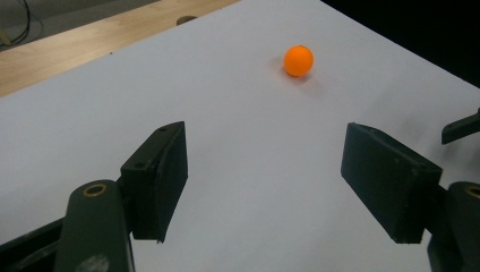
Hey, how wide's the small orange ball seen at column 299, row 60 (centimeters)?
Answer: 4 centimeters
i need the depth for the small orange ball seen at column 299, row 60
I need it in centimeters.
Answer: 32 centimeters
